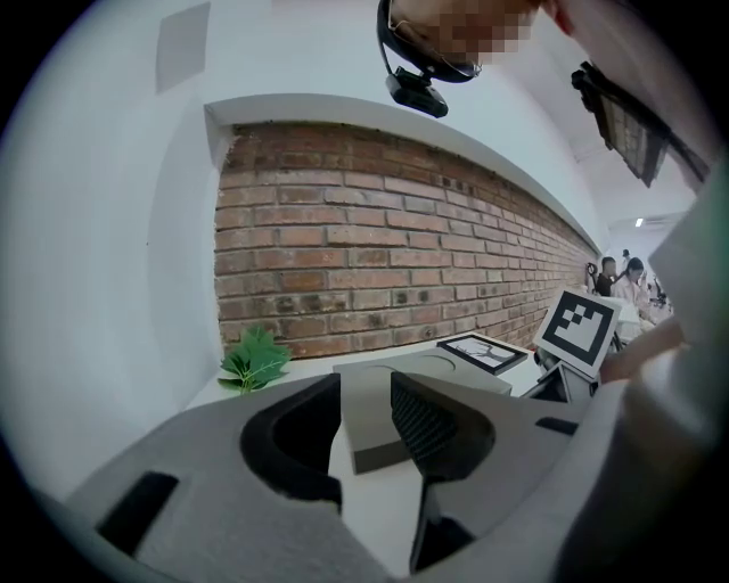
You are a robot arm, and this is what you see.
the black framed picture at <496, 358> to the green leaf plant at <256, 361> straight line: 0.532 m
